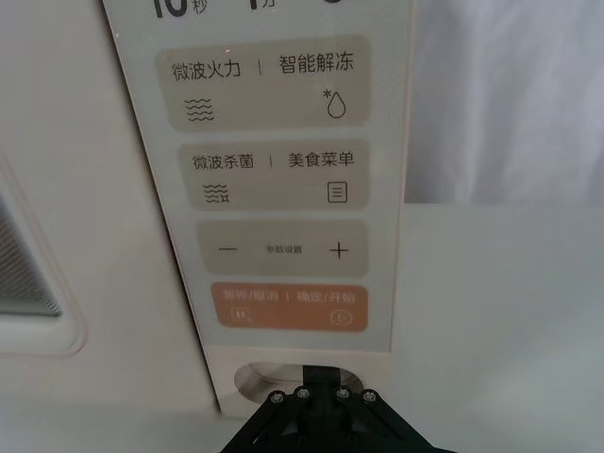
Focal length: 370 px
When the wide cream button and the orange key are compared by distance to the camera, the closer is the orange key.
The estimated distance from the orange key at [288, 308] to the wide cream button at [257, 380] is 5 cm.
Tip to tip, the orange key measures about 6 cm.
